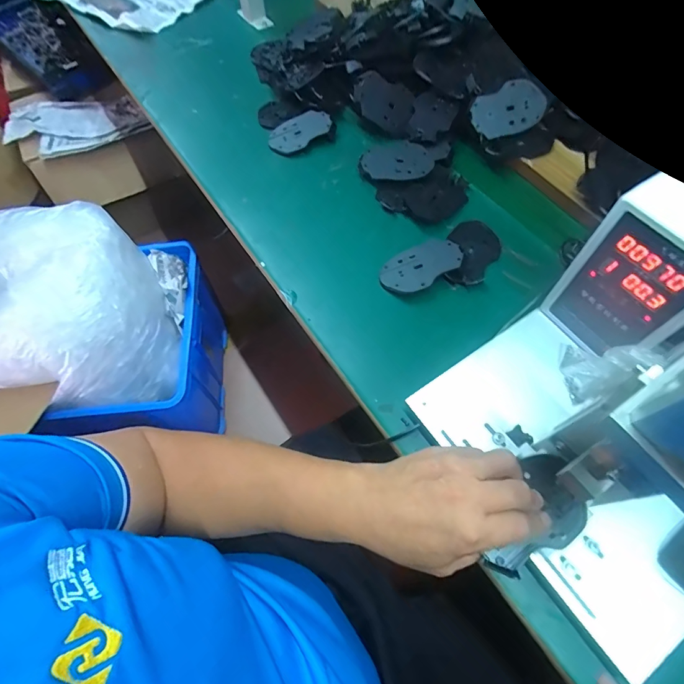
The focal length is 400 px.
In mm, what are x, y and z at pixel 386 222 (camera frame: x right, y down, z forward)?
(67, -181, 607)

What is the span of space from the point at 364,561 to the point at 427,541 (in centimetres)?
24.7

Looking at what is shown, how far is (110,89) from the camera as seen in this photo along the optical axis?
4.849 ft

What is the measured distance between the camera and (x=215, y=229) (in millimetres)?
1659

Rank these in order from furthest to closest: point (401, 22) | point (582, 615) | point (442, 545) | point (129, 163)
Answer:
point (129, 163), point (401, 22), point (582, 615), point (442, 545)

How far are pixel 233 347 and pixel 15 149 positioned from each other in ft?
3.064

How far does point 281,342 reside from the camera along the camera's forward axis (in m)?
1.411

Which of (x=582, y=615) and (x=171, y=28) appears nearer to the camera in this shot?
(x=582, y=615)

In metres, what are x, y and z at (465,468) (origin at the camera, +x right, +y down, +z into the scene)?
(0.100, 0.102, 0.324)

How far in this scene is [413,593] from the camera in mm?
514

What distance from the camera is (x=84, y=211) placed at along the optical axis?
0.902 meters

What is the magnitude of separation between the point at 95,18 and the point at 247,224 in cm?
79.3

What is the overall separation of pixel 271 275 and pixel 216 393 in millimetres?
762

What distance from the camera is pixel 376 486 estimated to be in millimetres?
336

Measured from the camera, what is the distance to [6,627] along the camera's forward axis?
16.2 cm

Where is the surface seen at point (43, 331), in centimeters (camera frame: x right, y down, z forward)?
(-61.4, -2.2, 82.2)

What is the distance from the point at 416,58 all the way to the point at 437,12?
0.458 ft

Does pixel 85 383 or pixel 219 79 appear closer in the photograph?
pixel 219 79

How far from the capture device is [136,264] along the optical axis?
961 mm

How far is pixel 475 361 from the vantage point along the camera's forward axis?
468mm

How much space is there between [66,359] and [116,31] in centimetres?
74.7

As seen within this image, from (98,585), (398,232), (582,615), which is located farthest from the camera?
(398,232)

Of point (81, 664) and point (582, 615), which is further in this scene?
point (582, 615)
